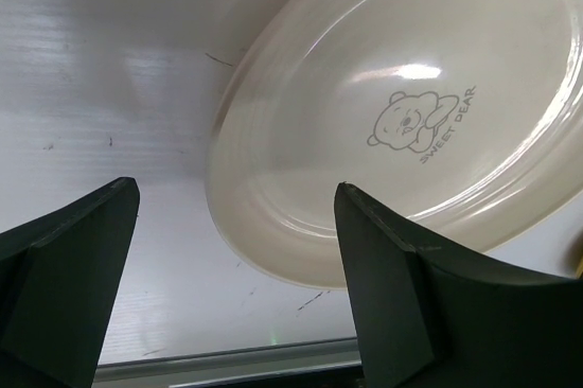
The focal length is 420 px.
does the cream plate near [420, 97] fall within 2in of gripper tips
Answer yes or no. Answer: No.
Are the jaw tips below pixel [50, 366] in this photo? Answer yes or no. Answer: No.
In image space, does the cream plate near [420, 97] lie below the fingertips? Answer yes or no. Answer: No.
